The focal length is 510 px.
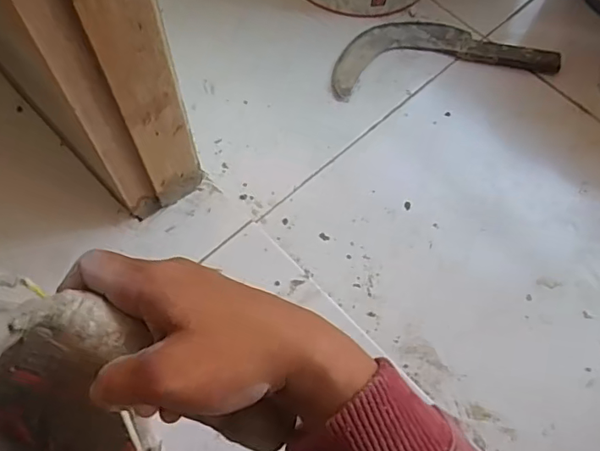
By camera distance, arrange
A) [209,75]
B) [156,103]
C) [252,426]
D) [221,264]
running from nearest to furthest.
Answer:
[252,426] → [156,103] → [221,264] → [209,75]

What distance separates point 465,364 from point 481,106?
1.280ft

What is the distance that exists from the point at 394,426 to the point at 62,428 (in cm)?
37.7

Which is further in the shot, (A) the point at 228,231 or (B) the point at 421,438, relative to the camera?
(A) the point at 228,231

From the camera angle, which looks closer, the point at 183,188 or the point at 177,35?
the point at 183,188

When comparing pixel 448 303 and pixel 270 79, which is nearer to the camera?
pixel 448 303

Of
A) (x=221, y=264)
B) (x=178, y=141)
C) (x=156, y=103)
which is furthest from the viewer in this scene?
(x=221, y=264)

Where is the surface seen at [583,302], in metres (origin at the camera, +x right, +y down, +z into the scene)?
(0.356, 0.096, 0.647)

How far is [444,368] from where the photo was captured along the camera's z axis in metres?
0.61

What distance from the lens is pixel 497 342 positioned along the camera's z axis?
625 mm

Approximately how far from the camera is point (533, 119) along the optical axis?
2.508 ft

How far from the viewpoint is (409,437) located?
0.718ft

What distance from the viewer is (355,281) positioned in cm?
65.0

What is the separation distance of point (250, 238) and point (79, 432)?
291mm

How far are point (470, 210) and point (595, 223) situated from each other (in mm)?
166

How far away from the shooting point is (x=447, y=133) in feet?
2.45

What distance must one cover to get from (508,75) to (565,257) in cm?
30.6

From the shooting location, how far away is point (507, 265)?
663 millimetres

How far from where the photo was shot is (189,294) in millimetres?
219

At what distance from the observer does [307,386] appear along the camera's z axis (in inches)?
8.66

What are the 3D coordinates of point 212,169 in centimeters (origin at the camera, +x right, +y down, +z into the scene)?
(-12.0, -7.8, 71.0)

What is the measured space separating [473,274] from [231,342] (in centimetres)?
51.7

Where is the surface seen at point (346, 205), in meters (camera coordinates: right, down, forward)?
(0.063, -0.027, 0.694)
